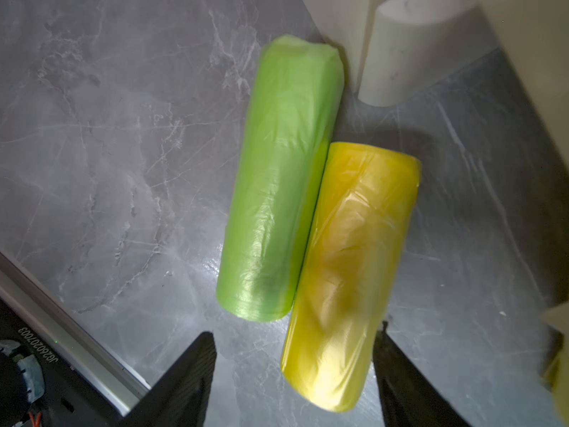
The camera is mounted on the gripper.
In terms of depth, which comes first from the camera: the point at (435, 225) or the point at (56, 40)?

It looks like the point at (435, 225) is nearer.

How much more distant from the viewpoint is the point at (20, 219) than the point at (442, 180)? (Unit: centimetres) Round it.

Depth difference is 8 cm.

How far back from the lens is the point at (466, 131)? (Unit: centimetres) Round it.

Depth: 14 cm.

How far is the point at (504, 147) from where the picture was taken? (Unit: centimetres) Round it.

14 cm or so.

